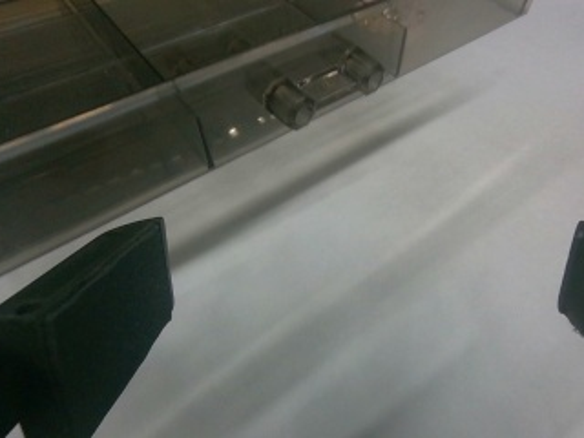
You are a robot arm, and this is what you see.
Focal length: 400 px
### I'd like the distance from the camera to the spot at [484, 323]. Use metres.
Depth: 0.151 m.

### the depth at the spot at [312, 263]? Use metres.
I'd say 0.173 m.

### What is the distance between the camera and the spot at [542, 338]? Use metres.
0.146 m or so.

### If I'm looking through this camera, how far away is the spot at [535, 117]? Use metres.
Somewhere near 0.221 m.

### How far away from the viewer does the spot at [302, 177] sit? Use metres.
Around 0.203 m.

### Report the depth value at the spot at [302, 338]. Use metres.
It's about 0.154 m away.

